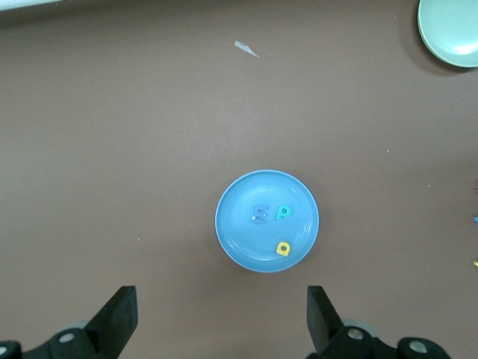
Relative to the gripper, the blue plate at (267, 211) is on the right.
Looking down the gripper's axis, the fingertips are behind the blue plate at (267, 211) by 40.0 cm.
